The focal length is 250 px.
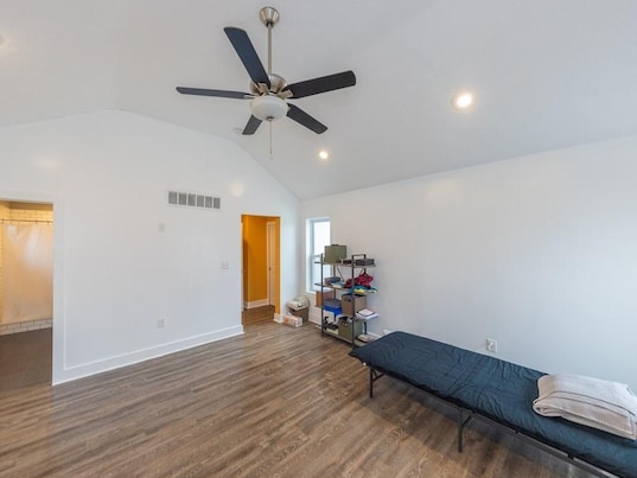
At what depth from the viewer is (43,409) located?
215 centimetres

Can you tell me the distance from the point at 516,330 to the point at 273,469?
8.68ft

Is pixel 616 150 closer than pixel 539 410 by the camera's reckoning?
No

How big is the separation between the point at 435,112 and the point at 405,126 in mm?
327

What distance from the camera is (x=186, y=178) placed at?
354 cm

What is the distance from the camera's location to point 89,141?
2.80 meters

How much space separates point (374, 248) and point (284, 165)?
201cm

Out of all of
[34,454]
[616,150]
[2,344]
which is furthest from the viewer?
[2,344]

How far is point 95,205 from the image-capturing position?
9.28 ft

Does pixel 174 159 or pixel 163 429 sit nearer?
pixel 163 429

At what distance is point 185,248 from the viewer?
11.6ft

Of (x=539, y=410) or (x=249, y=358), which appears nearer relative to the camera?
(x=539, y=410)

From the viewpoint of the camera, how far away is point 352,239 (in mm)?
4256

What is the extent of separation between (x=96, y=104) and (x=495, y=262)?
187 inches

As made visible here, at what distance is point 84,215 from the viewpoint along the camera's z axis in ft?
9.05

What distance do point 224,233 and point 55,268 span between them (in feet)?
6.55

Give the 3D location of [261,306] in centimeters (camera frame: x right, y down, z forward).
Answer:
(-143, 167, 607)

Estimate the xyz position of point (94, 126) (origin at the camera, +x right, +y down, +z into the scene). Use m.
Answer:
(-2.66, -1.33, 2.83)

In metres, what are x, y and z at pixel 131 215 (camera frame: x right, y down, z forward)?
(-2.41, -0.30, 3.07)

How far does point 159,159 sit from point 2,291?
362 cm

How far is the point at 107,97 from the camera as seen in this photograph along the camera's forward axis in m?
2.60

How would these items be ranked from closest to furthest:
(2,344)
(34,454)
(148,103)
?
(34,454) < (148,103) < (2,344)

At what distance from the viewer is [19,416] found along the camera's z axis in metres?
2.04
